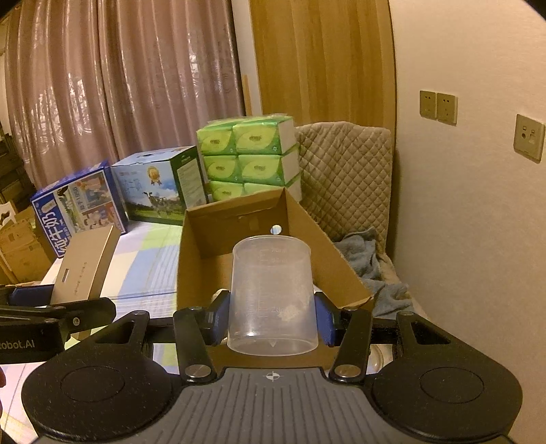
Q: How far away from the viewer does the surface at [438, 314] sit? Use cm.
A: 75.3 cm.
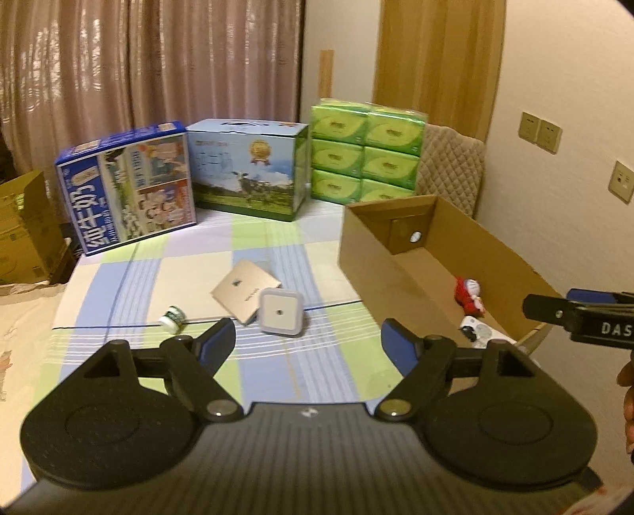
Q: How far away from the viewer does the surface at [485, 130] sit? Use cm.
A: 87.1 cm.
